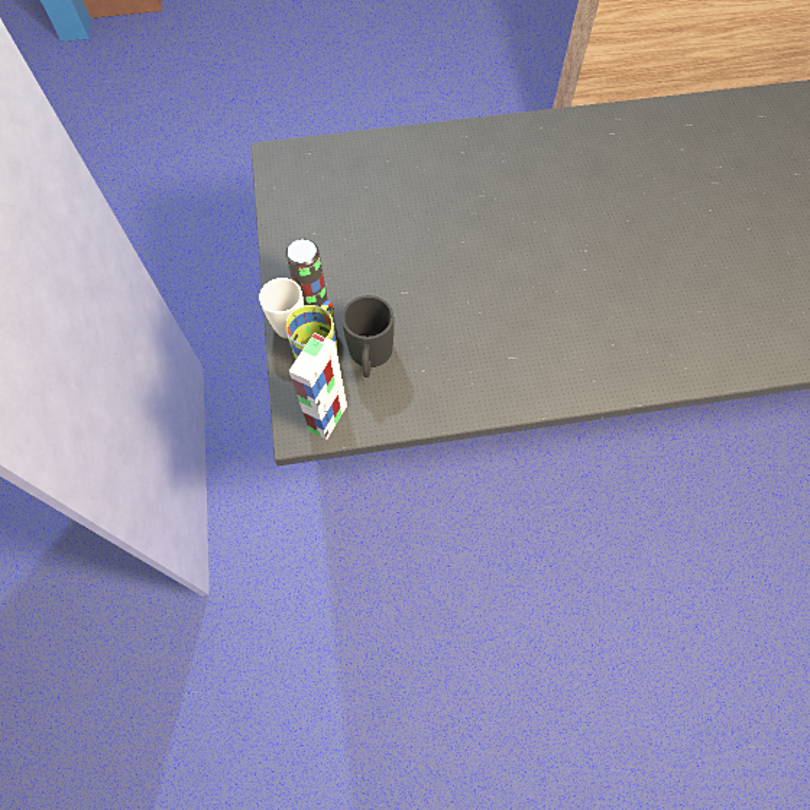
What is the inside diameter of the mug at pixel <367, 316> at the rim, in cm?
7

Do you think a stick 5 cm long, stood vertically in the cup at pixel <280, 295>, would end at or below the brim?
Yes.

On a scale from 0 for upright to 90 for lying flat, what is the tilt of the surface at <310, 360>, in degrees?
89

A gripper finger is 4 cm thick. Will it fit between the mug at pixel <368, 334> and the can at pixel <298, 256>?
Yes.

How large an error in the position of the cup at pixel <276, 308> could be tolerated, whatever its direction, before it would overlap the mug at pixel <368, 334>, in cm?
7

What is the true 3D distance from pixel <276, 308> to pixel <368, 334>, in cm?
16

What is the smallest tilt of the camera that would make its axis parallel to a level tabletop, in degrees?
64

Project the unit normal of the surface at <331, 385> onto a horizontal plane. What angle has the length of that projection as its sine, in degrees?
90

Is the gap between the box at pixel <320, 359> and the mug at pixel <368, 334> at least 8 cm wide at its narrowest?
No.

